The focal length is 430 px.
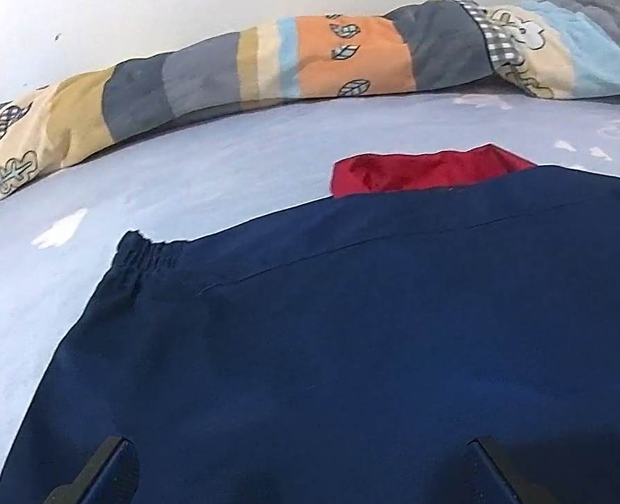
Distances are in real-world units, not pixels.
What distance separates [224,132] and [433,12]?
38.2 cm

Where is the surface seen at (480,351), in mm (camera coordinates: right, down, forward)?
(78, 43, 180)

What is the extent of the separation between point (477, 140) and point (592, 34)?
421 mm

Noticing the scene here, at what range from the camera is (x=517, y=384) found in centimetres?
16.0

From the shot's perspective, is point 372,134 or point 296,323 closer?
point 296,323

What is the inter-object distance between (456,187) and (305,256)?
127 mm

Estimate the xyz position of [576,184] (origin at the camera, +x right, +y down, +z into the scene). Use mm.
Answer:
(199, -59, 274)

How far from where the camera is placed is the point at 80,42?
0.967 metres

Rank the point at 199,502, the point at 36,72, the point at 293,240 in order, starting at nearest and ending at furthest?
1. the point at 199,502
2. the point at 293,240
3. the point at 36,72

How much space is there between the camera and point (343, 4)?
1.023 meters

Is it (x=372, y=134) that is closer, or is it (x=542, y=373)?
(x=542, y=373)

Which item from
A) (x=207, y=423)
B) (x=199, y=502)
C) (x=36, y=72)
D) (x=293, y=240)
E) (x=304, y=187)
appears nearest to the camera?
(x=199, y=502)

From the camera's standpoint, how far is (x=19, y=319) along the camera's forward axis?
12.20 inches

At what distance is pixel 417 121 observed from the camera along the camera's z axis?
52.8cm

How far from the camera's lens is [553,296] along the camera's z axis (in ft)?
0.635

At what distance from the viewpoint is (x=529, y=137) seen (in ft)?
1.483

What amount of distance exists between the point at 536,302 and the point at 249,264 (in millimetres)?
170

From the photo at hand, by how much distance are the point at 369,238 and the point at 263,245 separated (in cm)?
6.9

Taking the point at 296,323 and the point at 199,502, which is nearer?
the point at 199,502

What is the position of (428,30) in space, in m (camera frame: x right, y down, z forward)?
(0.180, -0.349, 0.580)

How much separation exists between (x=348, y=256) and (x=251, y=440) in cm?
12.5

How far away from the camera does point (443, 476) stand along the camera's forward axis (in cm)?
13.8

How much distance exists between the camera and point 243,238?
0.954ft
